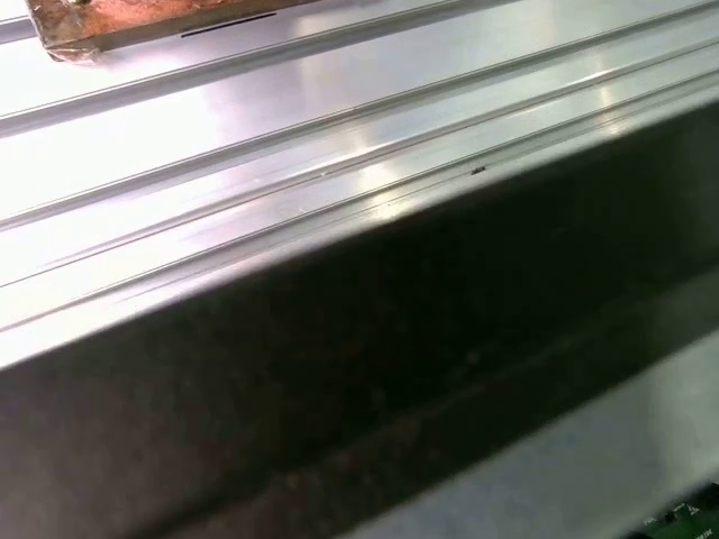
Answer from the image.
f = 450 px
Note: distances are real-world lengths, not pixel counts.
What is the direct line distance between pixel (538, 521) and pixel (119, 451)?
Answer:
roughly 15.8 cm
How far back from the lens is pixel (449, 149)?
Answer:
roughly 21.2 cm
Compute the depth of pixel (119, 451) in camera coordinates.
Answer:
roughly 14.5 cm
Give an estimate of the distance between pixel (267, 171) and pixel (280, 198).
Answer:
roughly 1.3 cm
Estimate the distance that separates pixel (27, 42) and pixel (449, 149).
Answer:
roughly 18.5 cm
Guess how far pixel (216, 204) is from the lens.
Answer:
roughly 18.7 cm
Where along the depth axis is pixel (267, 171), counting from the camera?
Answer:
roughly 19.4 cm
